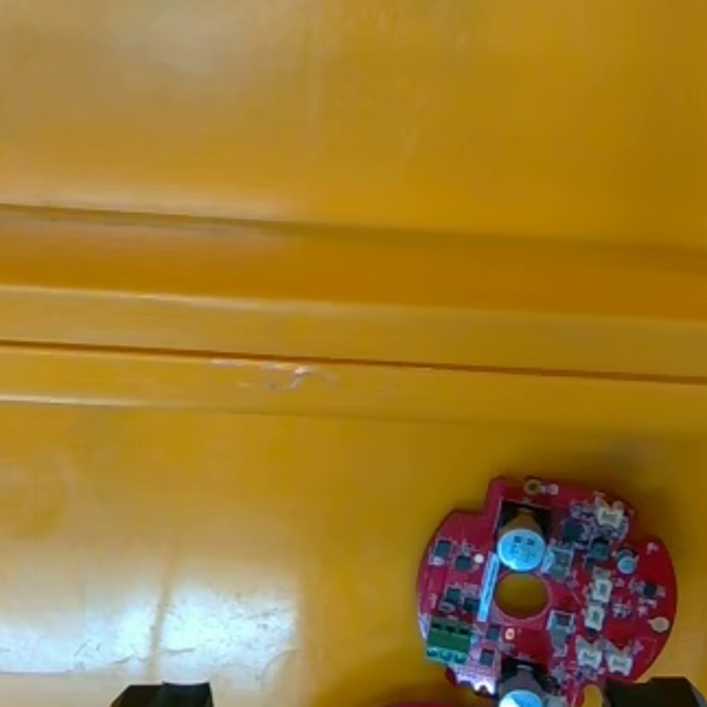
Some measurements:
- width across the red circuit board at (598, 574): 9 cm.
